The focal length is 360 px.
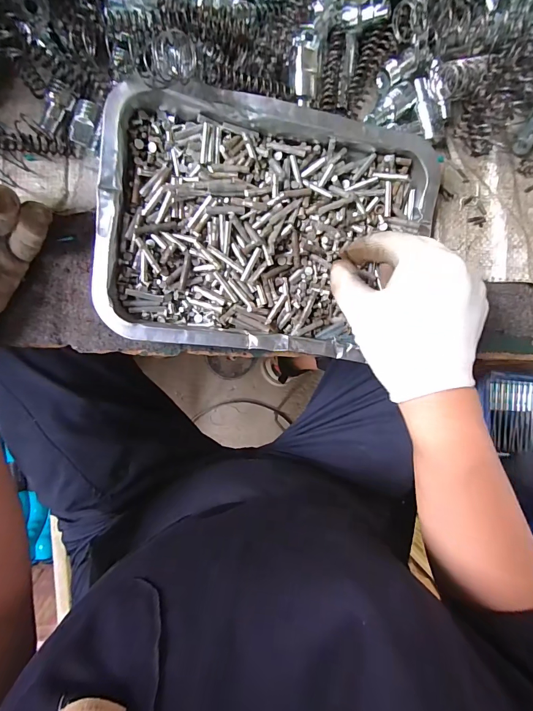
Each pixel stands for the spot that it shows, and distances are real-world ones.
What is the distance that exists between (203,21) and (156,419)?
38.1 centimetres

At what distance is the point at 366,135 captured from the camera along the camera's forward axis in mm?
271

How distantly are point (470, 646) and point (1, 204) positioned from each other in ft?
1.30

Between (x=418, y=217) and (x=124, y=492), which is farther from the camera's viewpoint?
(x=124, y=492)

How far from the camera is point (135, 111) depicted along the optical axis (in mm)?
252

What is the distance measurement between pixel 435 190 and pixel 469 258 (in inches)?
2.95

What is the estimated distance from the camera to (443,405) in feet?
0.75

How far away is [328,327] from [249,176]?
0.13 meters

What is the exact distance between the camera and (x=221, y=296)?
27.6 centimetres

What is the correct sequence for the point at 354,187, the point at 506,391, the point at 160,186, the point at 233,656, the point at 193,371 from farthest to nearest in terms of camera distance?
the point at 193,371 → the point at 506,391 → the point at 354,187 → the point at 160,186 → the point at 233,656

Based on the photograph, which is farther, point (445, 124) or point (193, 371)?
point (193, 371)

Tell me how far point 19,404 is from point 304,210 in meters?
0.34

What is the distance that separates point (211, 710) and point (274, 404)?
2.386 feet

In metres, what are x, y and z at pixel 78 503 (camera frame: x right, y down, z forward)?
(-0.209, 0.164, 0.395)

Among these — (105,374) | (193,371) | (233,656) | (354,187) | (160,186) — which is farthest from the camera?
(193,371)

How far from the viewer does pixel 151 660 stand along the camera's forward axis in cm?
18.3

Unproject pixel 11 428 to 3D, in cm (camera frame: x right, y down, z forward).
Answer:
(-27.2, 7.8, 38.0)

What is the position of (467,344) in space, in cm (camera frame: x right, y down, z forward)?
(12.7, -0.7, 22.4)

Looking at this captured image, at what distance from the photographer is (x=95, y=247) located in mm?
253

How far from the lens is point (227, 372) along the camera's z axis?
863mm

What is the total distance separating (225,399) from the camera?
0.87m

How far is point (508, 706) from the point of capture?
197mm

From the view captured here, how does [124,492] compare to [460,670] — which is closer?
[460,670]
